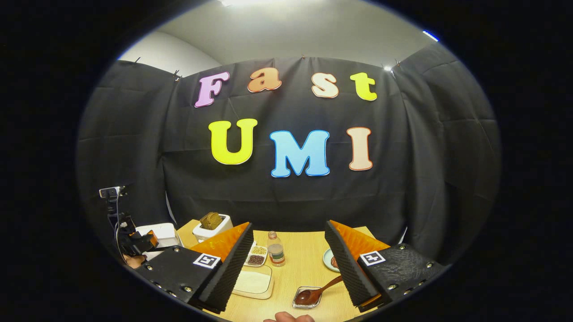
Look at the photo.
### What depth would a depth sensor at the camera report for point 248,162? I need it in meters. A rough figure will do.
Estimated at 0.89 meters.

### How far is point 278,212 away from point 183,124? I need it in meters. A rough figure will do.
Just about 1.00 meters.

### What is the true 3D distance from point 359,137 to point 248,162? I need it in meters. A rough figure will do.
That's roughly 0.74 meters.

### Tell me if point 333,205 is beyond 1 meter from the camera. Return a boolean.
false

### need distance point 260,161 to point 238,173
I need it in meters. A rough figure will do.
Approximately 0.17 meters.

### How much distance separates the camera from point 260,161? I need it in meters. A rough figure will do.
Around 0.89 meters.

